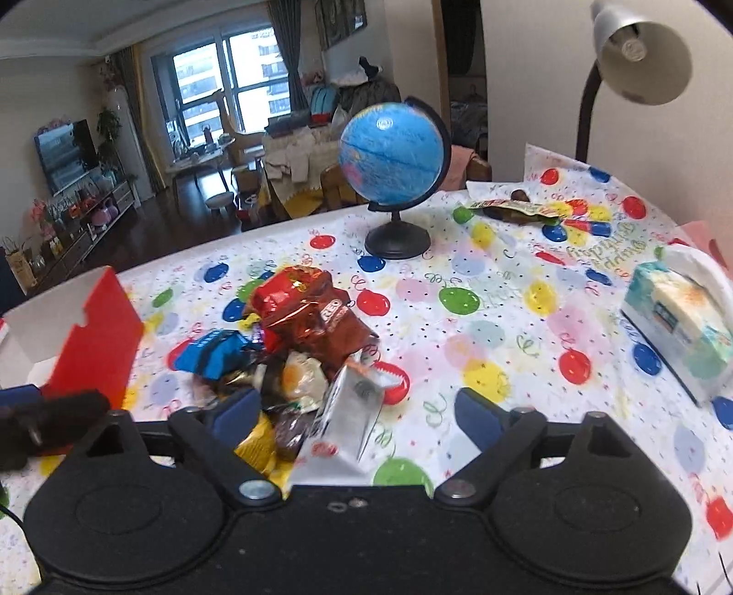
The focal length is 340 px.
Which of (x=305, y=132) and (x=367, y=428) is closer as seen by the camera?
(x=367, y=428)

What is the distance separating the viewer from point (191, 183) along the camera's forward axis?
12.214 ft

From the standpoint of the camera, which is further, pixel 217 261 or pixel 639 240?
pixel 217 261

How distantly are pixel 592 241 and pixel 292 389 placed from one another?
0.46m

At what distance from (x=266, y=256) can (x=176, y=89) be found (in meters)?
4.84

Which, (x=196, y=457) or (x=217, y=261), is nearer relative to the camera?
(x=196, y=457)

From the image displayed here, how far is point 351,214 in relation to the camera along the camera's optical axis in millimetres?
587

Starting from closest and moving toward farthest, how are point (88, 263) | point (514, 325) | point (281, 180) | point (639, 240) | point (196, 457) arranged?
point (196, 457) → point (514, 325) → point (639, 240) → point (281, 180) → point (88, 263)

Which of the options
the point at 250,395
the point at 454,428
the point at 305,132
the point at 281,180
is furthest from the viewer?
the point at 305,132

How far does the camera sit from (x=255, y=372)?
0.903ft

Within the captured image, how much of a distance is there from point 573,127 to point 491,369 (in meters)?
0.75

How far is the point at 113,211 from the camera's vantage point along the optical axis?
116.77 inches

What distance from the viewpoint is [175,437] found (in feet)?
0.25

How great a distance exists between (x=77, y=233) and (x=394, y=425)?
3458 millimetres

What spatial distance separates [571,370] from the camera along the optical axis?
27.7 cm

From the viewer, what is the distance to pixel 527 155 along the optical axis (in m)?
0.55

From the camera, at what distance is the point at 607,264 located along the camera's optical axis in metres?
0.39

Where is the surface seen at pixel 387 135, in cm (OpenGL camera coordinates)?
(3.1, 20.0, -35.0)

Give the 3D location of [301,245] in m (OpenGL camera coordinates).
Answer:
(-0.092, 0.105, -0.526)

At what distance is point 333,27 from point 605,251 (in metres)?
3.40

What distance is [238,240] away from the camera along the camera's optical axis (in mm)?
578

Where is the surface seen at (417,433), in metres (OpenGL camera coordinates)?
(0.046, -0.097, -0.258)

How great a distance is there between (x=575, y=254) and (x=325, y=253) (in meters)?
0.37
